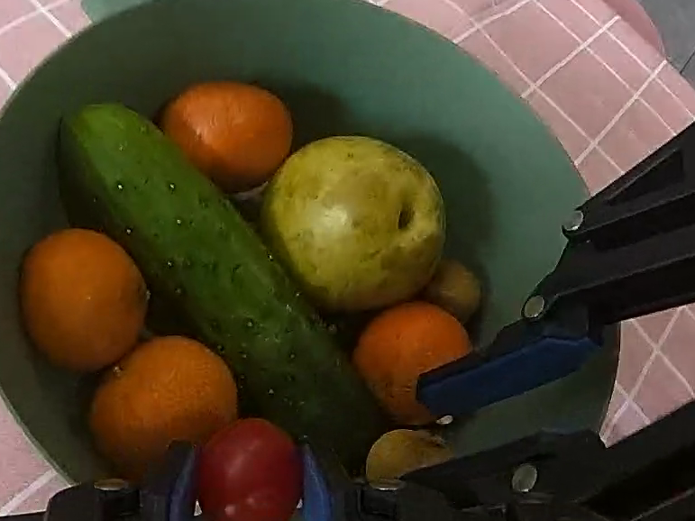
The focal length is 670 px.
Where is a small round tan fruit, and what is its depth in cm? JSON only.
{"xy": [406, 450], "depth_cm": 20.0}
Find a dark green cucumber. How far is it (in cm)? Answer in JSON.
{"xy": [125, 177], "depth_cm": 19.7}
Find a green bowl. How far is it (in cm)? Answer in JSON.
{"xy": [351, 68], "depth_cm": 24.4}
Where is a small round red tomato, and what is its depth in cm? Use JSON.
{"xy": [251, 474], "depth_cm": 14.5}
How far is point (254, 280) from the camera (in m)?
0.205
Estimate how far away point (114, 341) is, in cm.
19.4
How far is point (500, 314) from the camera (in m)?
0.240
